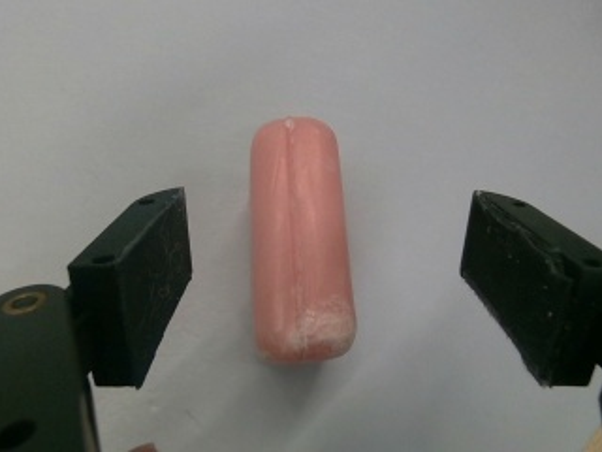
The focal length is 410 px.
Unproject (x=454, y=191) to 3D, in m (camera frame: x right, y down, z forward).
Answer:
(0.073, -0.016, 0.193)

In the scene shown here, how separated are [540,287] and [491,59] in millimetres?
188

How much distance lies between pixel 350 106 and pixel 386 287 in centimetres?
9.1

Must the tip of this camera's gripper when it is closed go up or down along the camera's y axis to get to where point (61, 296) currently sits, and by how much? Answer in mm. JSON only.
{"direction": "down", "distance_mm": 17}

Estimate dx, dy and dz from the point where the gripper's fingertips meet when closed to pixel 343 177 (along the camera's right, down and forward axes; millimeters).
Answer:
(15, -18, 82)

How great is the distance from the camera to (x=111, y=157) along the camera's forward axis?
0.18 m

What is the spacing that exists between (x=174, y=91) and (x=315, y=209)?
0.12 meters

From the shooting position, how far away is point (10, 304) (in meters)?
0.07

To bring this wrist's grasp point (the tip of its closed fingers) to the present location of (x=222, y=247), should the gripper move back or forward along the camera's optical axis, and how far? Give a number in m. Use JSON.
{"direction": "forward", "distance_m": 0.065}

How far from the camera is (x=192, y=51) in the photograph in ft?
0.67

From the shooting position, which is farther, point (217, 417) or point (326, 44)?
point (326, 44)

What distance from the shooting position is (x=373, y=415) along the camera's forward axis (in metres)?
0.15

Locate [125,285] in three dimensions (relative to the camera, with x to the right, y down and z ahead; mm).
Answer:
(-32, 11, 75)

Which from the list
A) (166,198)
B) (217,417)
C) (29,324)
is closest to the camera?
(29,324)

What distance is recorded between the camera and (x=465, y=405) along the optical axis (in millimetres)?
160

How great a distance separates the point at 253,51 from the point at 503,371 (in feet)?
0.62

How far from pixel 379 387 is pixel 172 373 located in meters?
0.08

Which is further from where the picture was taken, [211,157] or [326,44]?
[326,44]

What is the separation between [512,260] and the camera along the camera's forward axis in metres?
0.09

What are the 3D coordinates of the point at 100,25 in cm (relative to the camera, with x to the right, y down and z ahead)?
(-10.2, -10.2, 20.6)

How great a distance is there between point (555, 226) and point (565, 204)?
0.13 meters

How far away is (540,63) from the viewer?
226 millimetres

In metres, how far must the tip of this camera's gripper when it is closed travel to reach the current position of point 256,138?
0.04

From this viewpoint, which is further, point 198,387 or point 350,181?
point 350,181

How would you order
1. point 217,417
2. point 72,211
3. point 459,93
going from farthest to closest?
point 459,93 → point 72,211 → point 217,417

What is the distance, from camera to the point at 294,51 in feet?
0.69

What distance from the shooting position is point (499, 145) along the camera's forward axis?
20.5 centimetres
